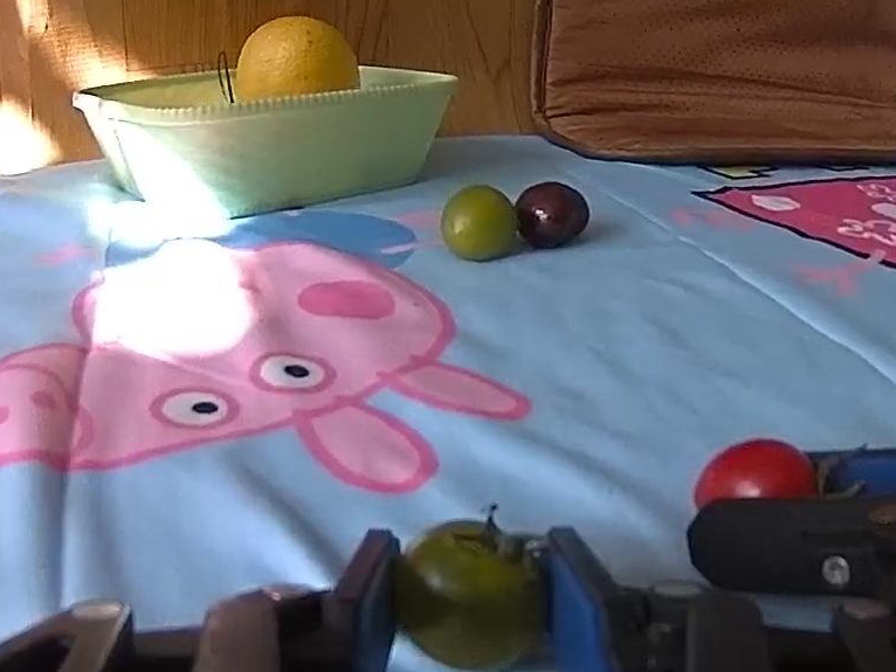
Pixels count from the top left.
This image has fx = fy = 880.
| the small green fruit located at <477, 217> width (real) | 3 cm |
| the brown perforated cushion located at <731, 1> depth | 61 cm |
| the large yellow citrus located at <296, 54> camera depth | 41 cm |
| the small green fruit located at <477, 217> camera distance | 33 cm |
